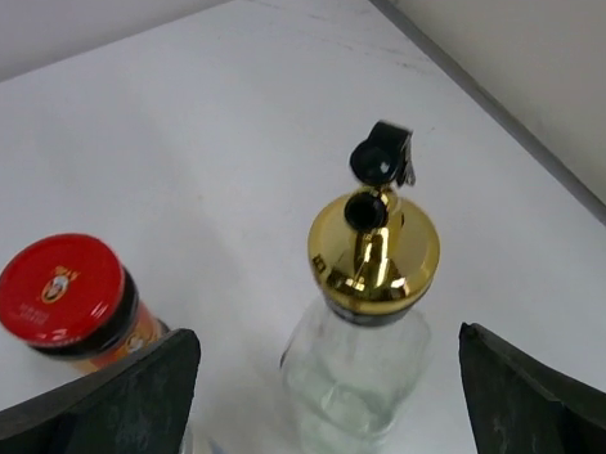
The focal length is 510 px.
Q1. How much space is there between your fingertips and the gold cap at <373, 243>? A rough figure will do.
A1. 4 cm.

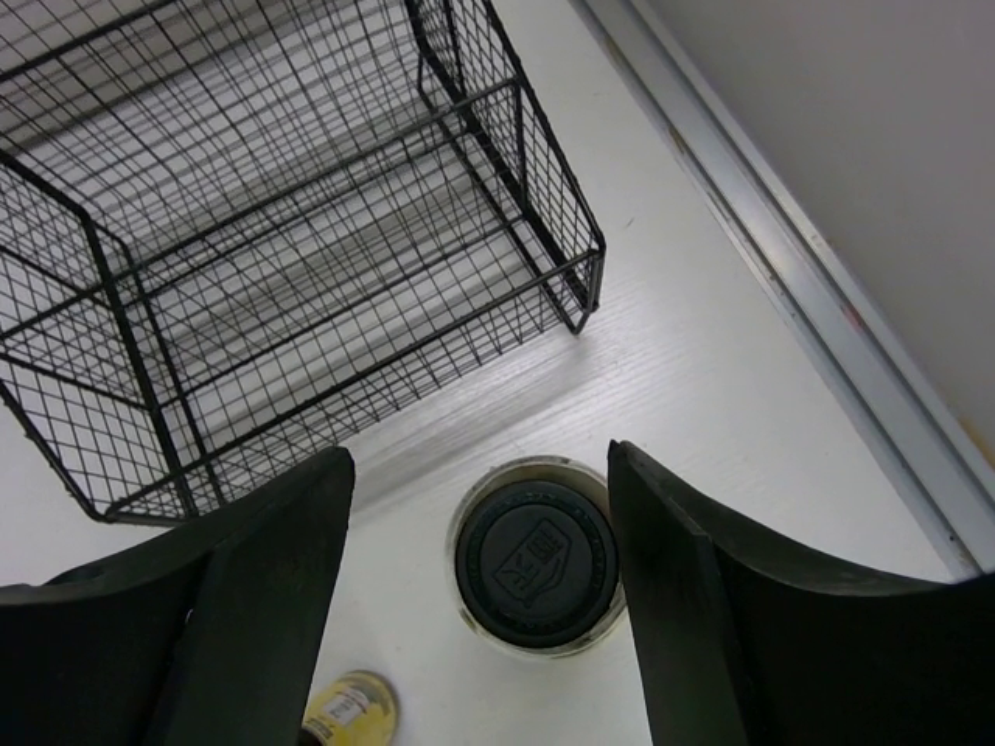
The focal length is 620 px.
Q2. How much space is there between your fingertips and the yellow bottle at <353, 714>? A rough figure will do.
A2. 20 cm.

